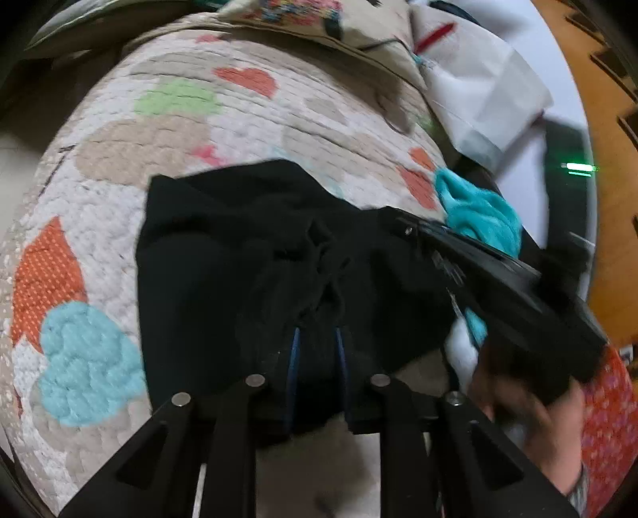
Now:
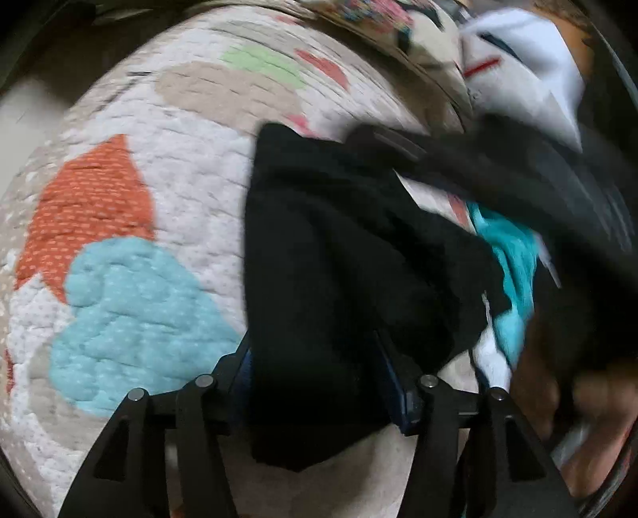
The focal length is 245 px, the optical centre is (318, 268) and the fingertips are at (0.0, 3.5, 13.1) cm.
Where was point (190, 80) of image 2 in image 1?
[103, 145]
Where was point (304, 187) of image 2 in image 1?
[183, 231]
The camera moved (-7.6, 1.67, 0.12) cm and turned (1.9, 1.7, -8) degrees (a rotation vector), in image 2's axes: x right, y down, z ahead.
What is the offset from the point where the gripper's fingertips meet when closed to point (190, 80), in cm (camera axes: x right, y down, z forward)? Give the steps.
Match in image 1: (103, 145)
Lens distortion: too large to triangulate
Estimated depth ≈ 12.7 cm
Right of the camera ≈ -9.9 cm
Down from the camera ≈ -14.5 cm
Offset = (right, down, depth) - fingertips = (-9.9, -14.5, 12.7) - (0.0, 3.5, 13.1) = (-9.9, -18.0, -0.4) cm
Between the fingers? no
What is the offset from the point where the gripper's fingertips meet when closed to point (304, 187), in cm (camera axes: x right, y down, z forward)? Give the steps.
Match in image 1: (183, 231)
Lens distortion: too large to triangulate
Estimated depth ≈ 15.3 cm
Right of the camera ≈ -0.9 cm
Down from the camera ≈ -5.3 cm
Offset = (right, down, depth) - fingertips = (-0.9, -5.3, 15.3) - (0.0, 3.5, 13.1) = (-0.9, -8.8, 2.2) cm
Between the fingers? no
